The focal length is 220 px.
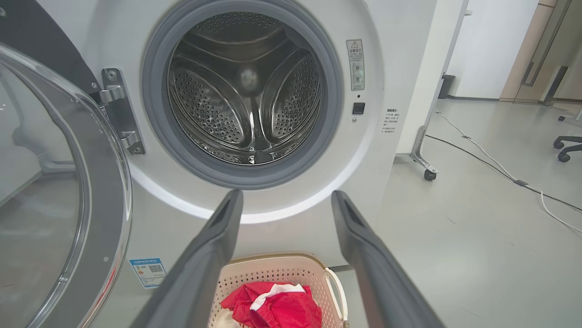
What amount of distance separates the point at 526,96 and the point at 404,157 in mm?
3018

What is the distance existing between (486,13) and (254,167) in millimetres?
3307

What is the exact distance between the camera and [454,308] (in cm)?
53.9

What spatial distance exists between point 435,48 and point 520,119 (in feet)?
7.069

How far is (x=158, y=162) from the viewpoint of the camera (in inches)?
15.19

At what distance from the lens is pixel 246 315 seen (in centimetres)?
41.8

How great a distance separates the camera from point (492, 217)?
848 mm

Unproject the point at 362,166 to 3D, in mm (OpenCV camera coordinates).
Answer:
(141, 5, 437)

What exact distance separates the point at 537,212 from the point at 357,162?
3.395 ft

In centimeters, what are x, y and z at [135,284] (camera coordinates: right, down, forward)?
(-40.0, 30.6, 56.0)

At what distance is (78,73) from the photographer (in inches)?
9.50

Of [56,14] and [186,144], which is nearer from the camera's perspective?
[56,14]

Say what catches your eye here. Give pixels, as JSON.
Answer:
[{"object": "perforated steel drum", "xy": [248, 91]}]

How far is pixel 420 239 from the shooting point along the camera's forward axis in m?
0.742

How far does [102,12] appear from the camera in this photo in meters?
0.263

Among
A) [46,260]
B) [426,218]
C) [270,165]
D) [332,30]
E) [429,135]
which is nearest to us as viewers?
[46,260]

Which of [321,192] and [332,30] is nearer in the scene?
[332,30]

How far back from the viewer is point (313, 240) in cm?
52.3
